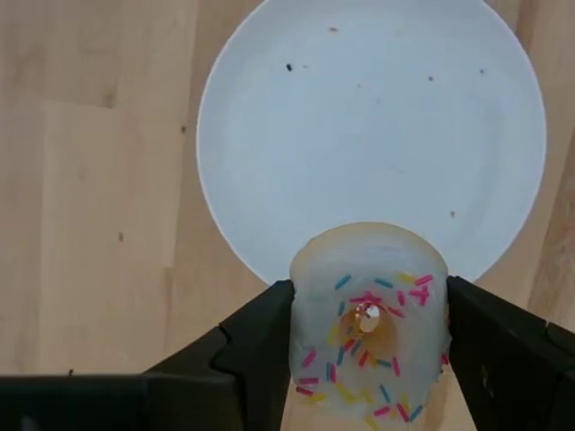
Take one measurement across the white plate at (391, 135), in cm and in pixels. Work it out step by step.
True size ≈ 19.4 cm
Edges: (198, 141), (545, 141)
Size in pixels = 545 - 198 = 347 px
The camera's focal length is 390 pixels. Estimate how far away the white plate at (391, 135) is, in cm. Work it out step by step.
Depth = focal length * true size / size in pixels = 390 * 19.4 / 347 = 21.8 cm
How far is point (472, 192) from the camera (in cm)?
23.6
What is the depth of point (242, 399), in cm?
6.0
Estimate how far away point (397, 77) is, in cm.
22.9
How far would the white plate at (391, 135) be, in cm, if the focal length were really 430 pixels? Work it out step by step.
Depth = focal length * true size / size in pixels = 430 * 19.4 / 347 = 24.0 cm
